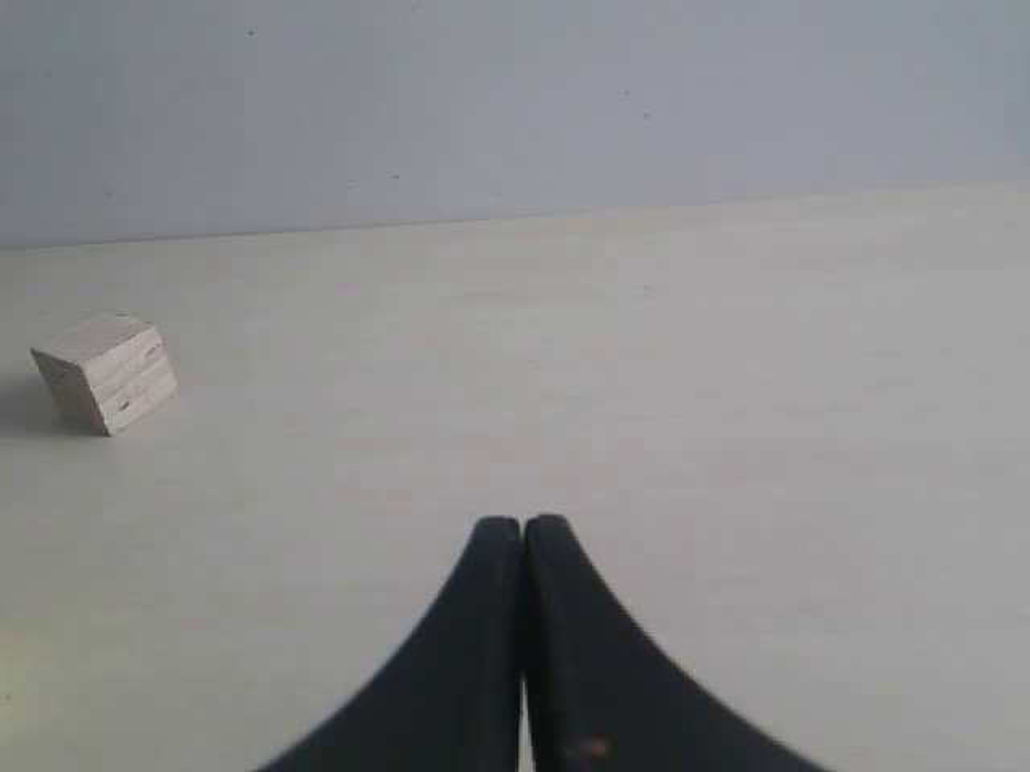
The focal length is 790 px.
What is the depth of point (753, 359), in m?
0.484
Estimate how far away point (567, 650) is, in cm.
8.0
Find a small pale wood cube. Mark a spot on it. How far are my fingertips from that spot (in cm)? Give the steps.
Where the fingertips would meet: at (522, 578), depth: about 12.0 cm
Small pale wood cube: at (105, 370), depth: about 44.6 cm
Forward = object depth - fingertip depth = 44.6 - 12.0 = 32.6 cm
Right of the fingertips: about -22.9 cm
Down from the fingertips: about -2.5 cm
Straight-line distance = sqrt(forward^2 + right^2 + down^2) = sqrt(32.6^2 + (-22.9)^2 + (-2.5)^2) = 39.9 cm
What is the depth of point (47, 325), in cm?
57.1
